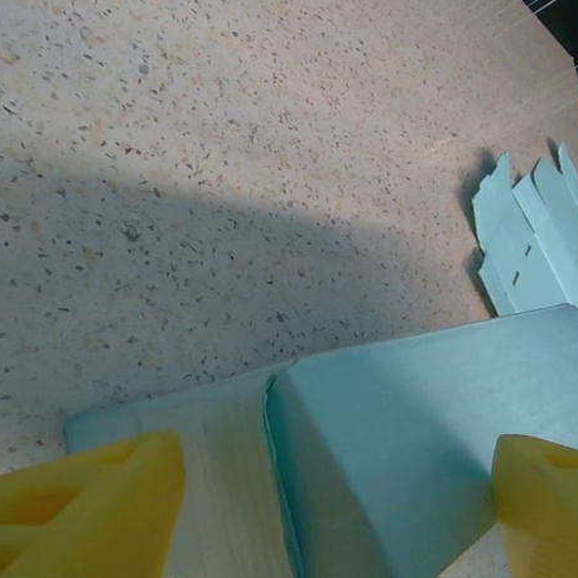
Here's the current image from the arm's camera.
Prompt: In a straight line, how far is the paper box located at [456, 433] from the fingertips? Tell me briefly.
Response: Around 2.6 centimetres to the paper box located at [456, 433].

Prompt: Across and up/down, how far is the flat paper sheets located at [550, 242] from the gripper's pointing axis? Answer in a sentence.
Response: To line the gripper up with the flat paper sheets located at [550, 242] in its own frame, it should move 20.3 centimetres to the right and 10.8 centimetres down.

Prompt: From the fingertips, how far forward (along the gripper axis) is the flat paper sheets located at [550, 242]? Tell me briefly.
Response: About 36.8 centimetres along the axis.

